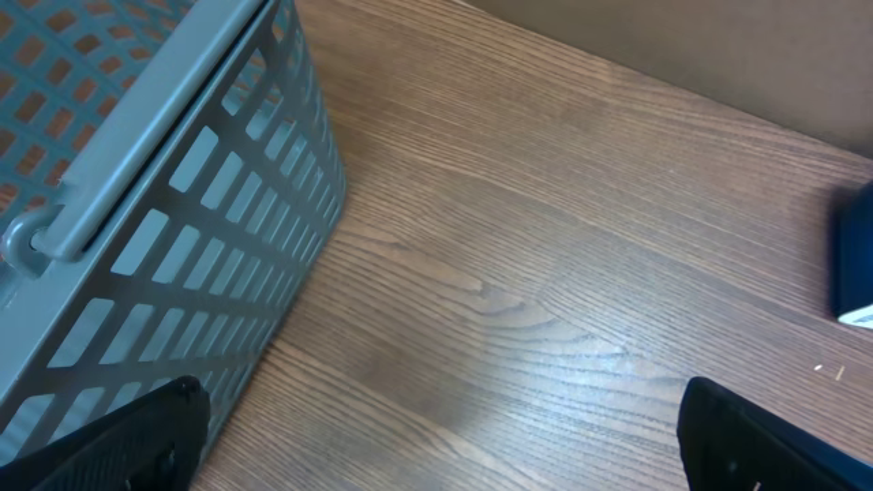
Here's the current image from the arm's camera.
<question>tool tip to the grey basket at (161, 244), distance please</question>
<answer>Around 12.8cm to the grey basket.</answer>
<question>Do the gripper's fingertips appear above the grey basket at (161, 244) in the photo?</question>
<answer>No.</answer>
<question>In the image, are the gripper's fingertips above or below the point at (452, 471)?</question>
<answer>The gripper's fingertips appear above the point at (452, 471) in the image.</answer>
